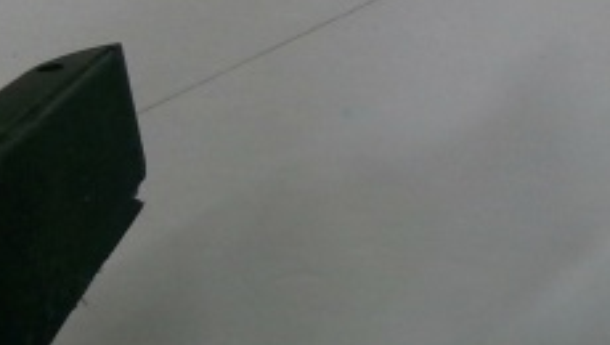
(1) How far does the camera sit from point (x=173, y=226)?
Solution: about 13.1 cm
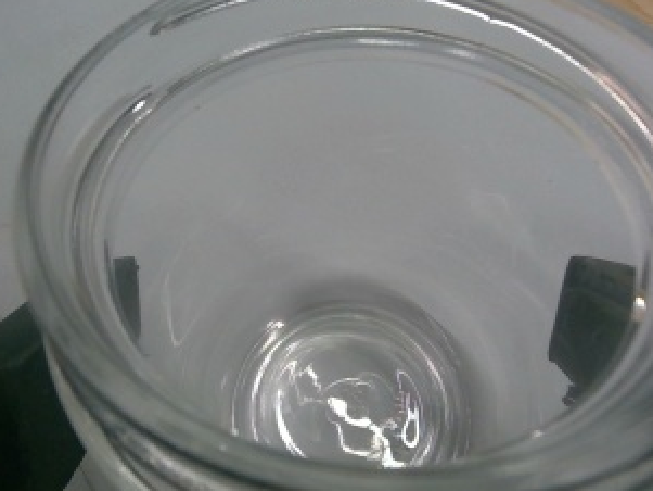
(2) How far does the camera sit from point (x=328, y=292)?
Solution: about 16.3 cm
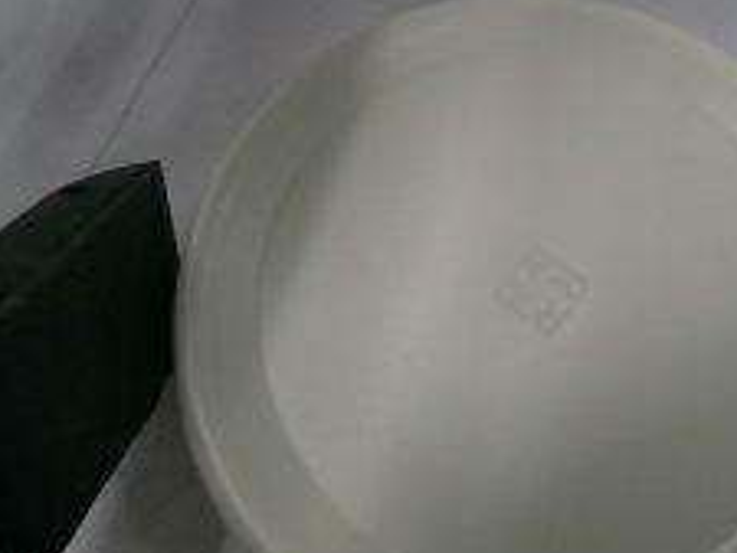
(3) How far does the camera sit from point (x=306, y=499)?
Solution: about 6.8 cm
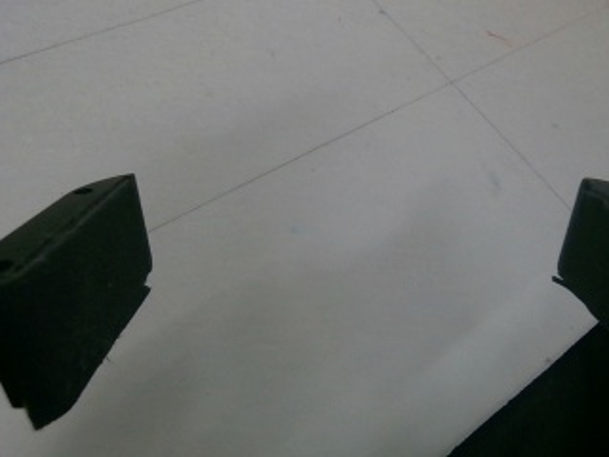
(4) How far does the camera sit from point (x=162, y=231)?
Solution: about 14.0 cm
